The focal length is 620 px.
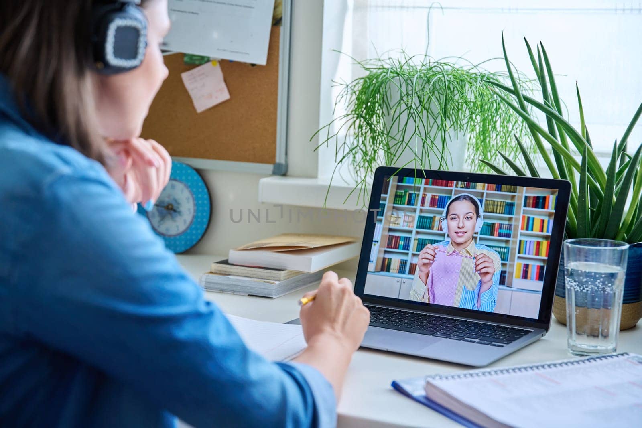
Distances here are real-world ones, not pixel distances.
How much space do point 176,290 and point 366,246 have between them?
0.65 m

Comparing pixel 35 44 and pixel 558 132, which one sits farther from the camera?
pixel 558 132

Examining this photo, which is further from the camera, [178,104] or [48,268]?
[178,104]

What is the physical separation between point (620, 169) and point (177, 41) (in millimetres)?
1041

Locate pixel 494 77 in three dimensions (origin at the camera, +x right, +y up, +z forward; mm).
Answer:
(336, 265, 1207)

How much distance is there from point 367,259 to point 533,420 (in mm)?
521

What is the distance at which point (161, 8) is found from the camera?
63 cm

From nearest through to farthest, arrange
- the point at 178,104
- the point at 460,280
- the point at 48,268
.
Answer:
1. the point at 48,268
2. the point at 460,280
3. the point at 178,104

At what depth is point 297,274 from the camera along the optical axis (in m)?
1.22

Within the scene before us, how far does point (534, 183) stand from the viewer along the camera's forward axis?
993mm

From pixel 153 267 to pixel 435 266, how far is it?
2.10 feet

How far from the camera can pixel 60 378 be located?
49 centimetres

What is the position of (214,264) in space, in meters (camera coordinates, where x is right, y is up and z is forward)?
(-0.21, -0.10, 1.23)

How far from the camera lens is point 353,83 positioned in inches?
59.5

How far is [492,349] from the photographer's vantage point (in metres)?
0.83

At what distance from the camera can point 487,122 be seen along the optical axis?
1.20 m

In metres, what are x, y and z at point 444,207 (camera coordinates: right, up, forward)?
(0.21, 0.01, 1.05)

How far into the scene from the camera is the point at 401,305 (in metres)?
1.03

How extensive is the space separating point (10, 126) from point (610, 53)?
1.22 meters

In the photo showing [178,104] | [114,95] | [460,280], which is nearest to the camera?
[114,95]

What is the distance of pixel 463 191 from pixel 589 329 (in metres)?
0.31

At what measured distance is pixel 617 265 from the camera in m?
0.85

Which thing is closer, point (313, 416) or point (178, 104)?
point (313, 416)
